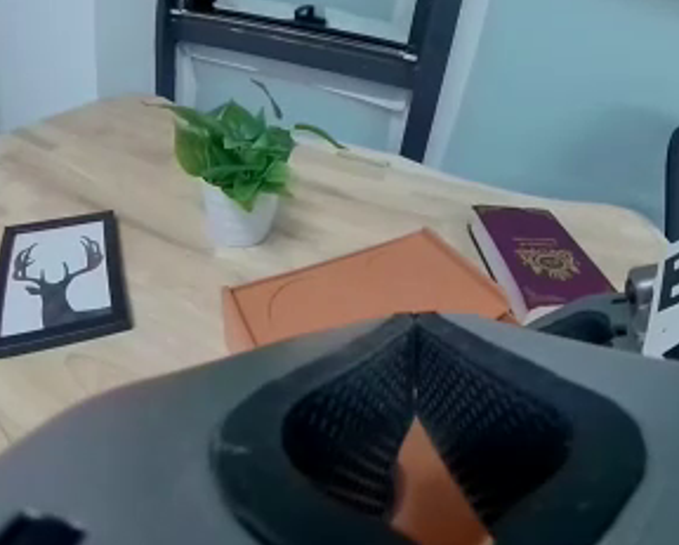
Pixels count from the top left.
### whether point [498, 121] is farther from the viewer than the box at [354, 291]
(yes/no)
Yes

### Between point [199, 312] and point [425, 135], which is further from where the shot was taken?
Point [425, 135]

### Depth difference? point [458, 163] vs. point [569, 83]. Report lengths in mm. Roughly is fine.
About 278 mm

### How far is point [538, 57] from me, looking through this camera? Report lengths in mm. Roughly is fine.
About 786 mm

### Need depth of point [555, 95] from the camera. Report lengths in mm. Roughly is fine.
About 842 mm

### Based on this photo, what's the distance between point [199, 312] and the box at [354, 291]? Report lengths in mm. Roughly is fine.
About 175 mm

